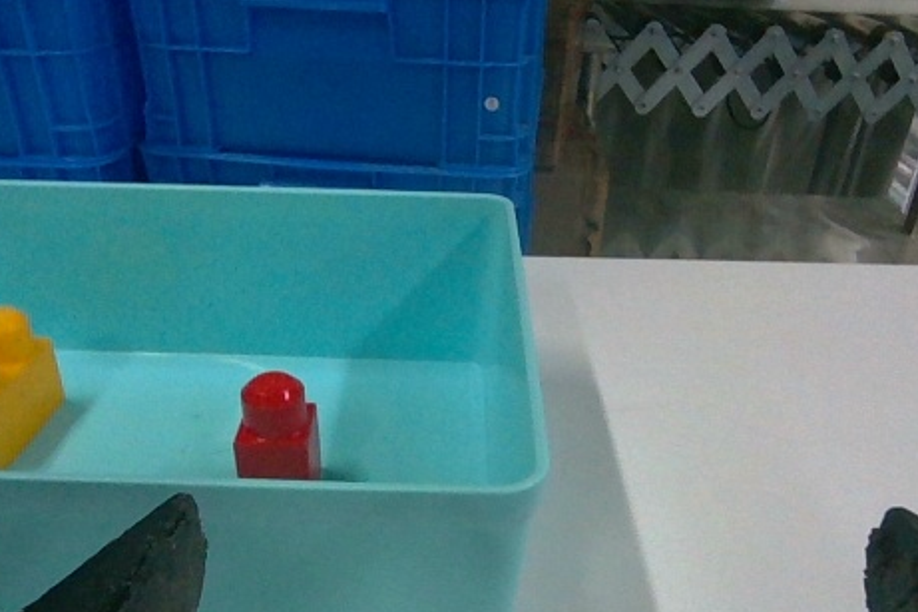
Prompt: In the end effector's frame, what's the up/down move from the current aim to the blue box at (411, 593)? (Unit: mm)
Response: 103 mm down.

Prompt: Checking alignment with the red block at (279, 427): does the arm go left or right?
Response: My answer: left.

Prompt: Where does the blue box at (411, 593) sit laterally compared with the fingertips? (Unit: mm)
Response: About 23 mm to the left.

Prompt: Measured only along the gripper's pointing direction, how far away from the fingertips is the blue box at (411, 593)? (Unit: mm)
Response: Approx. 87 mm.

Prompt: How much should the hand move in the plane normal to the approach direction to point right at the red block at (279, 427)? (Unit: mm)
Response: Shift 82 mm to the left and 114 mm down.

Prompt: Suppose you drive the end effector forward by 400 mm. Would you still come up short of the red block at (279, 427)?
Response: no

